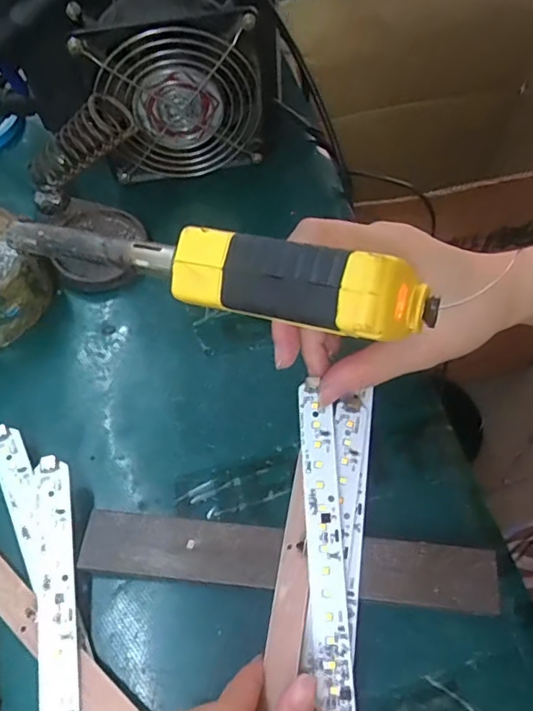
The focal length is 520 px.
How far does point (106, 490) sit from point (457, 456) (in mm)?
202

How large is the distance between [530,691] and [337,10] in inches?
32.82

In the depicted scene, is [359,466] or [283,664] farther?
[359,466]

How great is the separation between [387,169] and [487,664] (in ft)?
3.384

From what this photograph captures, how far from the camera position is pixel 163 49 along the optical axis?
33.3 centimetres

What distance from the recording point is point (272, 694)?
224 mm

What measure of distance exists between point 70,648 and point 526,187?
0.610 m

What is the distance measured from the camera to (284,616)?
0.244 m

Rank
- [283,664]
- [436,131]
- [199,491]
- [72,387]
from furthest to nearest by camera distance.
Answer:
[436,131] > [72,387] > [199,491] > [283,664]

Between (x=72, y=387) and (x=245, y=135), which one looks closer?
(x=72, y=387)

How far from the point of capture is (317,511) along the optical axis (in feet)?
0.840

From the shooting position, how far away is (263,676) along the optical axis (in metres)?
0.228

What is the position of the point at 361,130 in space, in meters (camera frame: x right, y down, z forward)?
(0.176, -0.413, 0.971)

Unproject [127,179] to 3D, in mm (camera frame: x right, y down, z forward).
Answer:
(-106, -134, 409)

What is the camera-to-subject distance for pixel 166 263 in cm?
21.0

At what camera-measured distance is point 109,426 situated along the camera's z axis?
0.319 meters

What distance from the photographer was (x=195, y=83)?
0.354 meters

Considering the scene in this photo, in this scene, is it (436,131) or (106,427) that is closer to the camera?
(106,427)

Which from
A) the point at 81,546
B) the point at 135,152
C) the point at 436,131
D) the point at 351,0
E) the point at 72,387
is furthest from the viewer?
the point at 436,131

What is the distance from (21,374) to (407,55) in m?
0.789

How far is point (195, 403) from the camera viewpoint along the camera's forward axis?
12.88 inches

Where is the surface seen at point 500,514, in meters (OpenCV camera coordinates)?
(0.430, 0.292, 0.938)
